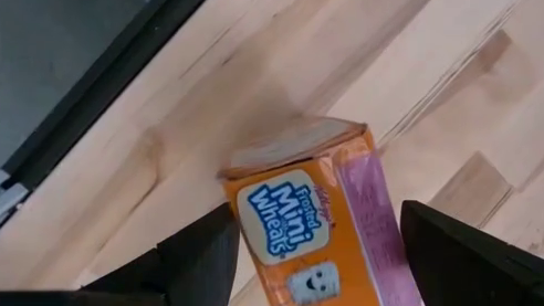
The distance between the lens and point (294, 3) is 21 cm.
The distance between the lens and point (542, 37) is 22 cm.
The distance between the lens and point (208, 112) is 22 cm.
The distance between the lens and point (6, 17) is 84 cm.
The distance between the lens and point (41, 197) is 22 cm.
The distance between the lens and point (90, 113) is 22 cm.
